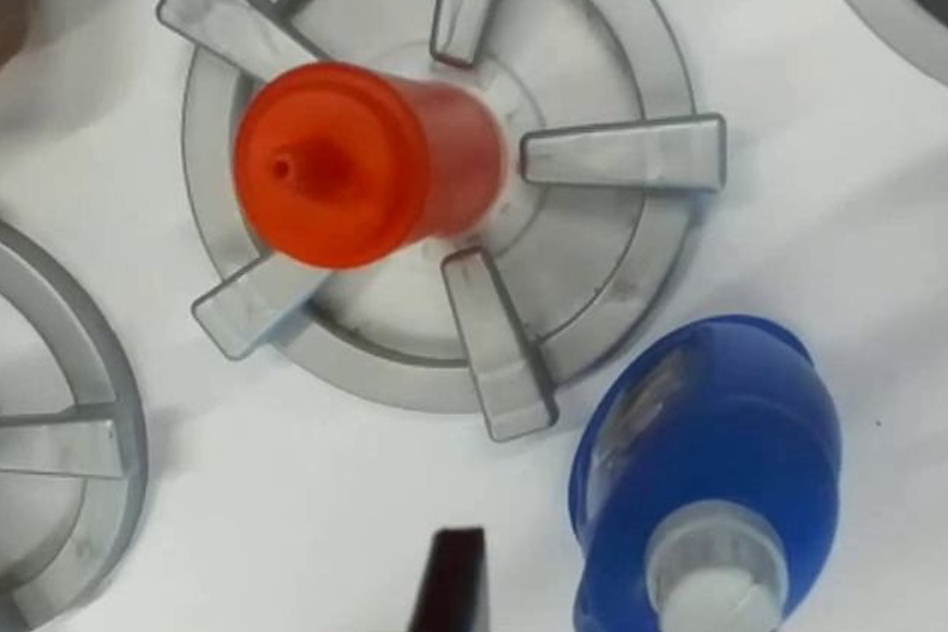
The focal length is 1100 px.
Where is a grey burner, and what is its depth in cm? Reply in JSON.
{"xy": [624, 150], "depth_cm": 26.1}
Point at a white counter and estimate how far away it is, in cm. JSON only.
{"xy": [923, 509], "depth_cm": 29.4}
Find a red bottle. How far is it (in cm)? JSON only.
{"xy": [354, 165], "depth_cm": 18.7}
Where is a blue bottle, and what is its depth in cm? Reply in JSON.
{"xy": [719, 475], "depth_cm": 20.1}
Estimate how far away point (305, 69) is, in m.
0.188
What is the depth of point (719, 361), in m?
0.241
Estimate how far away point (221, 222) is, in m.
0.282
